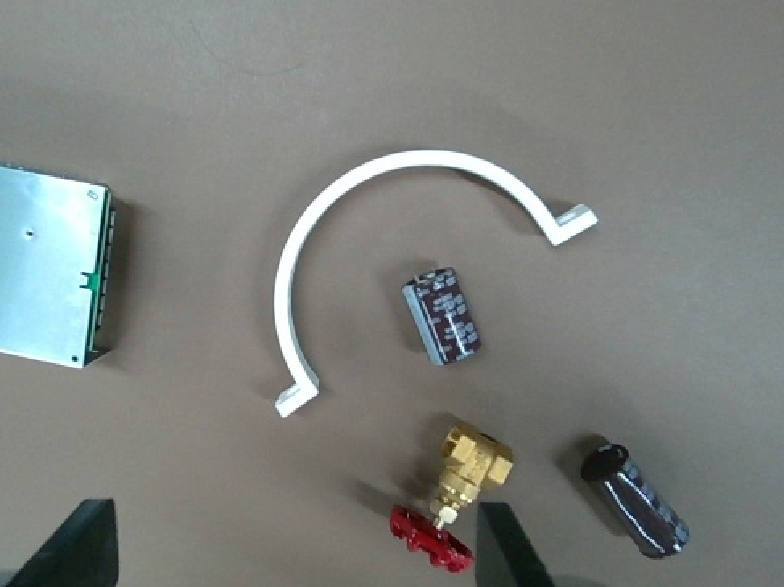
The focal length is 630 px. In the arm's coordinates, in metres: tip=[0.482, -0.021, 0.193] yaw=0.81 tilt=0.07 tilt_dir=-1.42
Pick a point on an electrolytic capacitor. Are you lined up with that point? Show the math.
Electrolytic capacitor: pixel (610, 472)
Spot straight below the gripper: (332, 359)
Offset right in the image ≈ 0.153 m
Offset up in the image ≈ -0.058 m
Image right, in the arm's axes = (cos(yaw), sin(yaw)) = (cos(0.81), sin(0.81)) = (0.689, 0.724)
Image up, in the arm's axes = (-sin(yaw), cos(yaw)) = (-0.724, 0.689)
Move = offset right × image right + offset up × image up = 0.153 × (0.689, 0.724) + (-0.058) × (-0.724, 0.689) = (0.147, 0.071) m
Goal = tip + move = (0.482, -0.021) + (0.147, 0.071) = (0.629, 0.050) m
Distance to move = √(0.147² + 0.071²) = 0.163 m
Lined up (within 0.02 m)? 0.163 ≥ 0.02, so no
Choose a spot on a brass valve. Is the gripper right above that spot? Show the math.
Brass valve: pixel (478, 462)
Spot straight below the gripper: (332, 359)
Offset right in the image ≈ 0.081 m
Offset up in the image ≈ -0.054 m
Image right, in the arm's axes = (cos(yaw), sin(yaw)) = (cos(0.81), sin(0.81)) = (0.689, 0.724)
Image up, in the arm's axes = (-sin(yaw), cos(yaw)) = (-0.724, 0.689)
Move = offset right × image right + offset up × image up = 0.081 × (0.689, 0.724) + (-0.054) × (-0.724, 0.689) = (0.095, 0.021) m
Goal = tip + move = (0.482, -0.021) + (0.095, 0.021) = (0.577, 0.000) m
Distance to move = √(0.095² + 0.021²) = 0.097 m
Lined up (within 0.02 m)? 0.097 ≥ 0.02, so no
